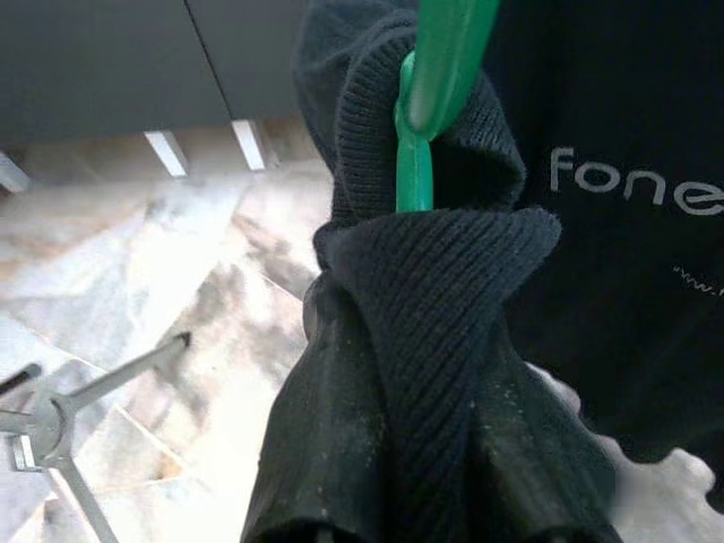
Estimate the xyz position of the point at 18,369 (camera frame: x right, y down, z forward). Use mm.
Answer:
(-635, 176, 831)

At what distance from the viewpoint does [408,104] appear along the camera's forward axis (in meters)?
0.07

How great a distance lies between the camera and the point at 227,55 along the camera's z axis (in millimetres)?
688

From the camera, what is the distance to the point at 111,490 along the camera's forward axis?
2.316ft

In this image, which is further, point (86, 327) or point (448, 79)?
point (86, 327)

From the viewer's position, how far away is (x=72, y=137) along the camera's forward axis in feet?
2.71

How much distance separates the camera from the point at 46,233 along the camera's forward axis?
99.0cm

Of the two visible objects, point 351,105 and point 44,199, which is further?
point 44,199

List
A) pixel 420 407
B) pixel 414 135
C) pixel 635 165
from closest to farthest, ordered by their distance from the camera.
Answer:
pixel 420 407 → pixel 414 135 → pixel 635 165

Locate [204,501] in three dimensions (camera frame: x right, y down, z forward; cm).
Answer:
(-23.6, 34.1, 67.4)

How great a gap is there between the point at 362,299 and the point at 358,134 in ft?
0.12

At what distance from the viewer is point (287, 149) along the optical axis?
1.04 meters

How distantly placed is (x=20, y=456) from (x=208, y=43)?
0.58 meters

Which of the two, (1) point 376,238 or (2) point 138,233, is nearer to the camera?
(1) point 376,238

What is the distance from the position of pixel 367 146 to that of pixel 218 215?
93.0 cm

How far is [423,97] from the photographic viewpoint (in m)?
0.07

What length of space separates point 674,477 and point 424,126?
77.3 centimetres

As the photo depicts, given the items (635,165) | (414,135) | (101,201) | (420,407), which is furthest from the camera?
(101,201)

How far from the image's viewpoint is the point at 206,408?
0.75m

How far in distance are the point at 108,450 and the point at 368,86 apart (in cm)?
84.1

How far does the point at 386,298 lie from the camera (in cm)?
6.0

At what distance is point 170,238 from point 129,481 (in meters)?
0.47

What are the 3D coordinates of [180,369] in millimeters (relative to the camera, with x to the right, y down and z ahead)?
(-317, 167, 791)
